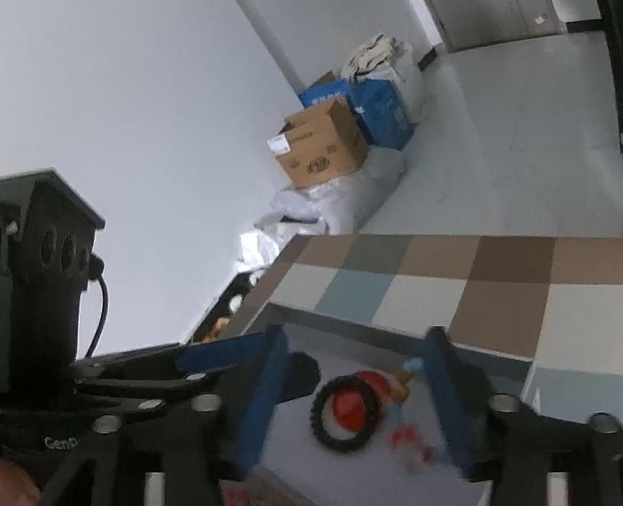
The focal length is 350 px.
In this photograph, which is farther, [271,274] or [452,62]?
[452,62]

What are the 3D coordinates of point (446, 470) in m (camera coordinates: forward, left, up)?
(0.152, -0.068, -0.117)

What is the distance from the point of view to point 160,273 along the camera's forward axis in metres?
1.023

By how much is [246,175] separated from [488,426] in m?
1.191

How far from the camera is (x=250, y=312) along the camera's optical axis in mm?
357

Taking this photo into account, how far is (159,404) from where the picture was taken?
94 mm

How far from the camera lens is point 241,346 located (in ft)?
0.608

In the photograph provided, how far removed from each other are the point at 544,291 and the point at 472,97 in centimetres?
151.1

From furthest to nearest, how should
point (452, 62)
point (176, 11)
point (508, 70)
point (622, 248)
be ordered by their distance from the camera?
point (452, 62) > point (508, 70) > point (176, 11) > point (622, 248)

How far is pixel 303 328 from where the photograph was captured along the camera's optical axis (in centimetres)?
24.6

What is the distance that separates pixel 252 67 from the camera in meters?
1.150

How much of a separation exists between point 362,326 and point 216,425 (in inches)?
4.72

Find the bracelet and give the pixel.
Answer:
(342,412)

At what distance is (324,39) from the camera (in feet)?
4.577

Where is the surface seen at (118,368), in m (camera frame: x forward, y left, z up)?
(0.154, 0.100, -0.058)

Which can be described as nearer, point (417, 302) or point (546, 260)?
point (546, 260)

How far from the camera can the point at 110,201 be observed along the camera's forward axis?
2.962 feet

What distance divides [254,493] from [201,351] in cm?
11.4
